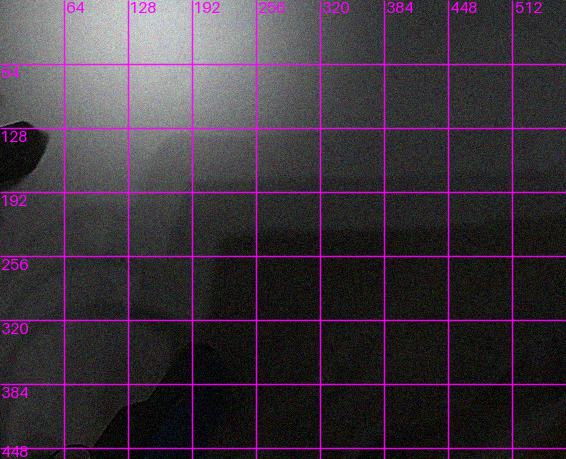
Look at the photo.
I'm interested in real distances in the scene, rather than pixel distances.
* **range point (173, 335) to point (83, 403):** 3.0 centimetres.
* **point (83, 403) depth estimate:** 12.3 centimetres.
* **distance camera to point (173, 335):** 12.9 centimetres.
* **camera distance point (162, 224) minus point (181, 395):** 5.0 centimetres.
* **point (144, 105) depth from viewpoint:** 16.2 centimetres.
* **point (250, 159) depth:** 14.5 centimetres.
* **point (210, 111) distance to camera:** 15.5 centimetres.
